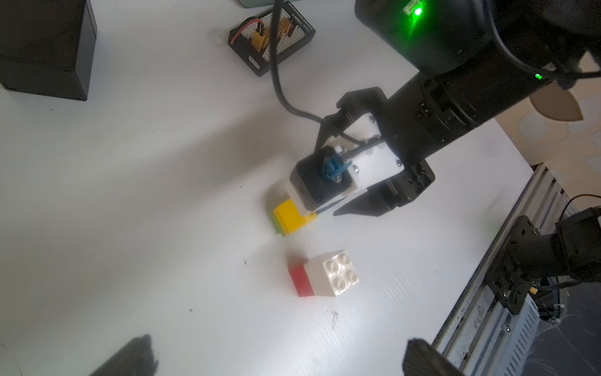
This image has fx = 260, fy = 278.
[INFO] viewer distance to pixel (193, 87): 13.0in.
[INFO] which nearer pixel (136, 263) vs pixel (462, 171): Pixel (136, 263).
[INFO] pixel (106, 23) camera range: 12.2in.
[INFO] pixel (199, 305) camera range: 9.7in.
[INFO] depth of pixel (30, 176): 8.7in.
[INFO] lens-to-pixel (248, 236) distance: 11.5in.
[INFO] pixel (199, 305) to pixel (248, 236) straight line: 3.3in.
